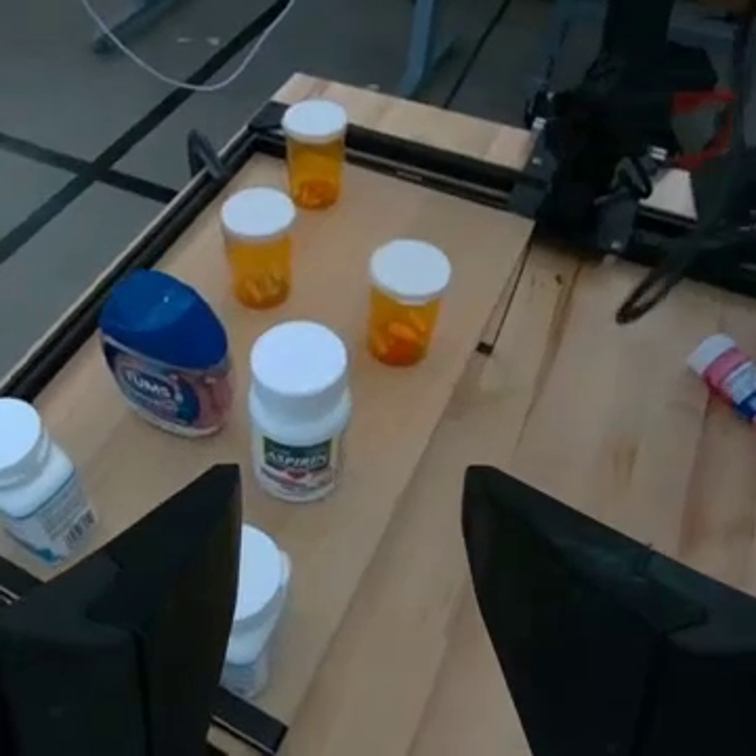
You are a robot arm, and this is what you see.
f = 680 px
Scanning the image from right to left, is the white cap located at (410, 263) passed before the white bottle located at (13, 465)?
yes

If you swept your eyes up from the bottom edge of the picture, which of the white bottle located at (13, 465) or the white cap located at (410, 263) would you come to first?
the white bottle

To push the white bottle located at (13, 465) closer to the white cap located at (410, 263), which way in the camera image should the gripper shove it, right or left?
right

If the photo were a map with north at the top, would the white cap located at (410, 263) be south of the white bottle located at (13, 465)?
no

